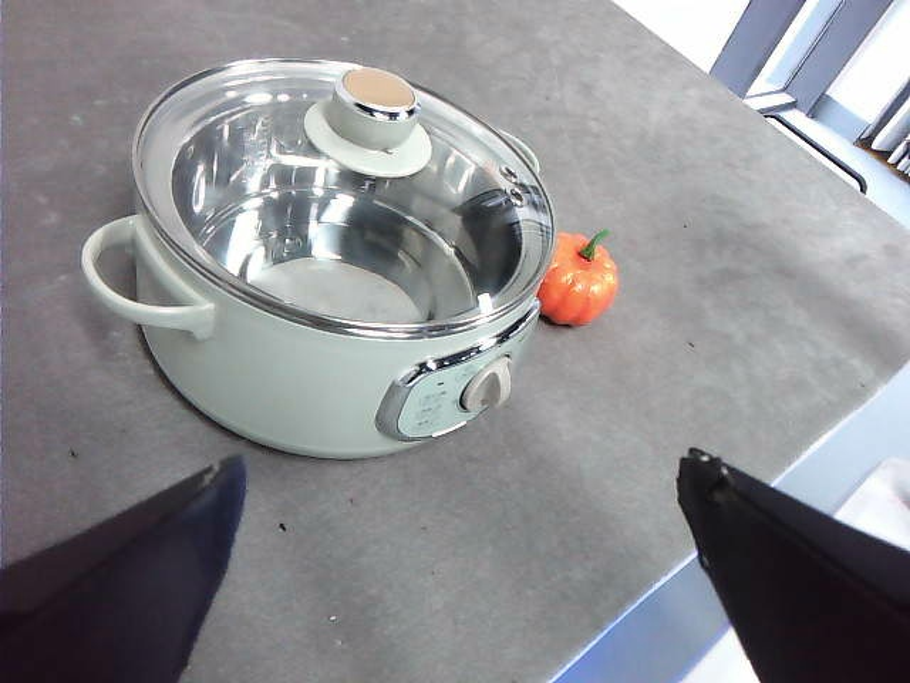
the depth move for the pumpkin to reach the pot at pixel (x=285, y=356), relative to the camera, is closer
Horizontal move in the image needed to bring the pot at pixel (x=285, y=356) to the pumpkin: right.
